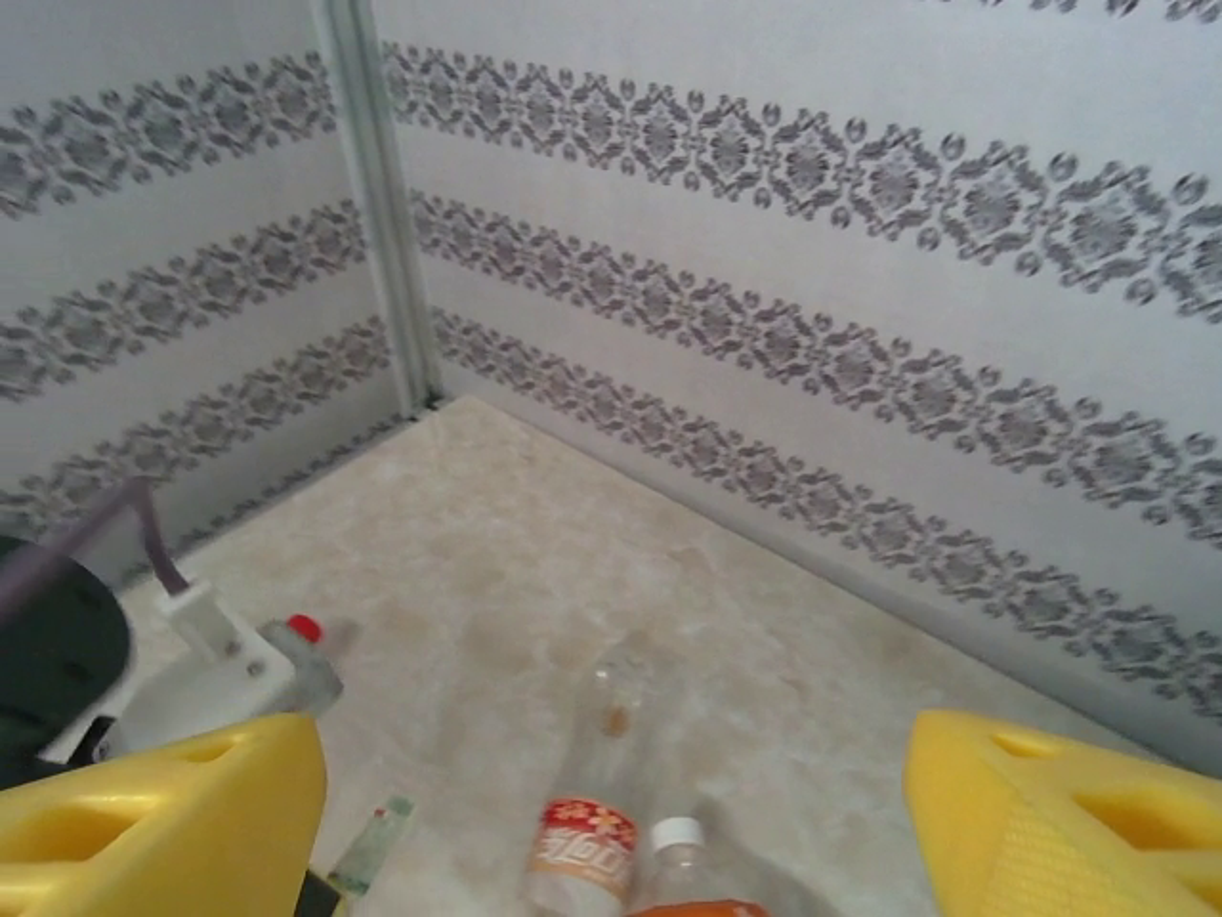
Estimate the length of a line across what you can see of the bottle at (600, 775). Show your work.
Actual size ≈ 5.9 cm
Endpoints: (562, 767), (644, 784)
Apparent size = √((644 - 562)² + (784 - 767)²) = 84 px
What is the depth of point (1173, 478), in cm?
45.0
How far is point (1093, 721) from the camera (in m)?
0.549
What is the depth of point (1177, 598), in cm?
48.4
